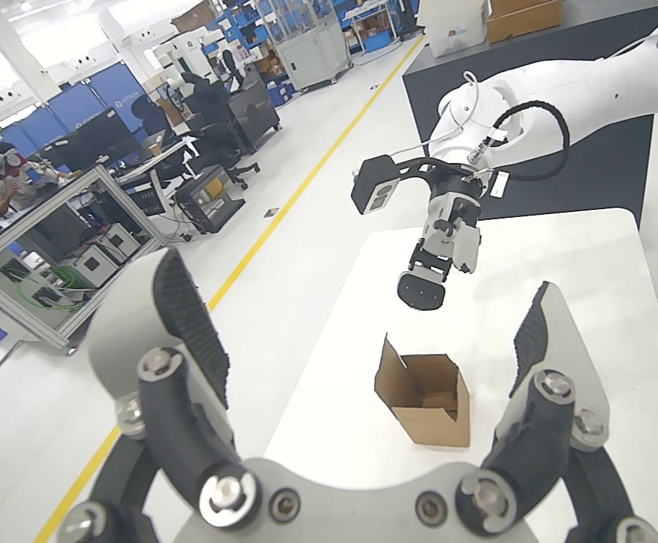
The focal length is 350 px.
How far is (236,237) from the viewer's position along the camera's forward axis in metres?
2.93

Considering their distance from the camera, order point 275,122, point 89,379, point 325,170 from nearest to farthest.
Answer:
point 89,379 → point 325,170 → point 275,122

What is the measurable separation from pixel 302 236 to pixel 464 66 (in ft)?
5.32

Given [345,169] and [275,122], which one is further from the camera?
[275,122]

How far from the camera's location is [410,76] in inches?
45.08

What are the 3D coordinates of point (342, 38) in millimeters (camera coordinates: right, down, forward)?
(240, -4296, 6188)

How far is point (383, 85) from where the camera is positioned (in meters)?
4.54

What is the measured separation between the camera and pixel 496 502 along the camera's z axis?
0.182 ft

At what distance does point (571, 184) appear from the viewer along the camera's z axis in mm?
1168

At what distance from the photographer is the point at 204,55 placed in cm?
430.9

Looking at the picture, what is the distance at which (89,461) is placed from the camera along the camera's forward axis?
1.74 metres

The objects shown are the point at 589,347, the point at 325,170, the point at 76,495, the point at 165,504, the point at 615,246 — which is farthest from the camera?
the point at 325,170

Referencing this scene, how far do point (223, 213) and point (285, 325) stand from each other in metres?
1.78

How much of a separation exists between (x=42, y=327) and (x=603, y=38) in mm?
3435

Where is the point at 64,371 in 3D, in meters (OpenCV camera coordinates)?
(-1.889, 0.709, 2.524)

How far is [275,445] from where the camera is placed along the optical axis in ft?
2.02

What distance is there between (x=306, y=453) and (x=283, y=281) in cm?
163.4

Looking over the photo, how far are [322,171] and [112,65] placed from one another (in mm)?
5608

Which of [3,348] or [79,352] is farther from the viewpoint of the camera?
[3,348]

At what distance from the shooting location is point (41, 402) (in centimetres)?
234.7

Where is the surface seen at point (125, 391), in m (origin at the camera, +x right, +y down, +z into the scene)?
(-0.051, 0.030, 0.089)

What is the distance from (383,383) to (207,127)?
3728 millimetres

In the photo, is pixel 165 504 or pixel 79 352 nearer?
pixel 165 504
